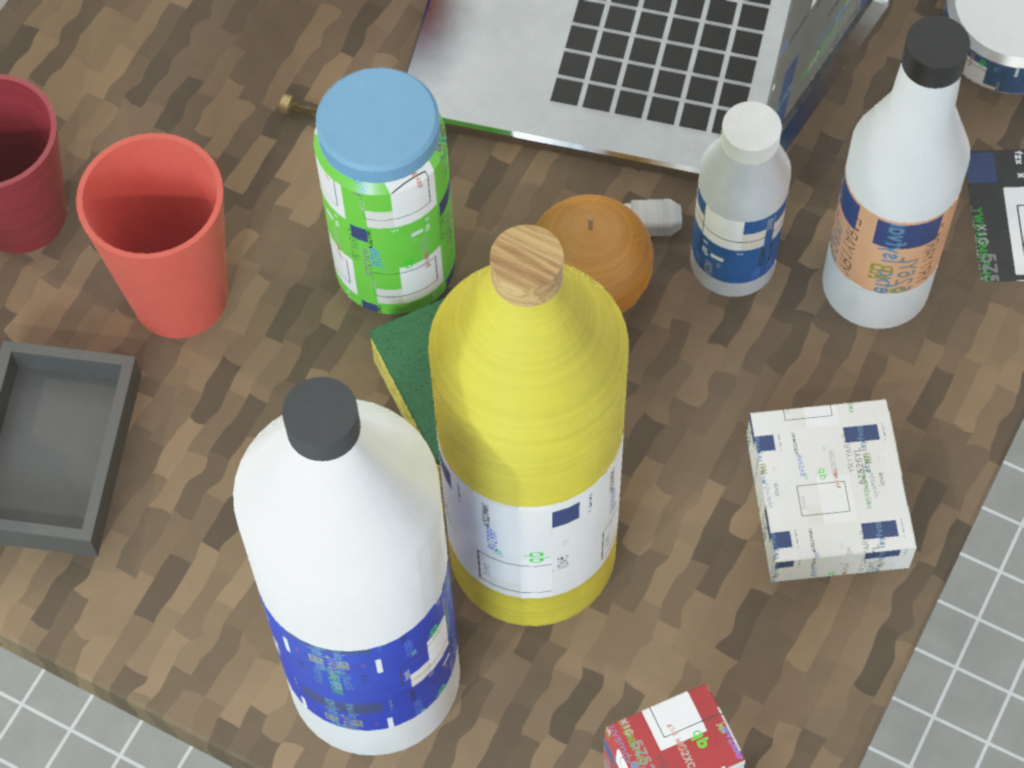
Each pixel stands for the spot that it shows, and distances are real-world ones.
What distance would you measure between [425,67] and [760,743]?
44.3 cm

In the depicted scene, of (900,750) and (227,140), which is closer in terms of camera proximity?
(227,140)

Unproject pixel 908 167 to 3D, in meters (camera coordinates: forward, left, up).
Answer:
(1.128, -0.196, 0.107)

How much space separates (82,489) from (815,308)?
1.359 ft

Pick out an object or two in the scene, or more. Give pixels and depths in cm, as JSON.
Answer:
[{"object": "tray", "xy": [61, 443], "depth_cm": 123.7}, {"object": "box", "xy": [830, 490], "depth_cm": 118.9}]

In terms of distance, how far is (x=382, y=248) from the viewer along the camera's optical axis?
47.29 inches

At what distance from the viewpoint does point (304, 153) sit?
1.321 metres

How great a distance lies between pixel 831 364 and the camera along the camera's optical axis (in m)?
1.255

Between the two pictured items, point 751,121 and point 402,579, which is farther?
point 751,121

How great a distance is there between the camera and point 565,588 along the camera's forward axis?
45.29 inches

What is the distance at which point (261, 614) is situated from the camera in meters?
1.195

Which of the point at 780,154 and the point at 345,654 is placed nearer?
the point at 345,654

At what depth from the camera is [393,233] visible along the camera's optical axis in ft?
3.898

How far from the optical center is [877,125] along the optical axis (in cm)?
112.9

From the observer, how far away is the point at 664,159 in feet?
4.270

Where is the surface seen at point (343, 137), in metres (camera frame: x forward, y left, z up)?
(1.145, 0.085, 0.124)

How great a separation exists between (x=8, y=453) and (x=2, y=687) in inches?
32.50

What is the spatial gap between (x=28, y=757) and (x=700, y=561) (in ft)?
3.154
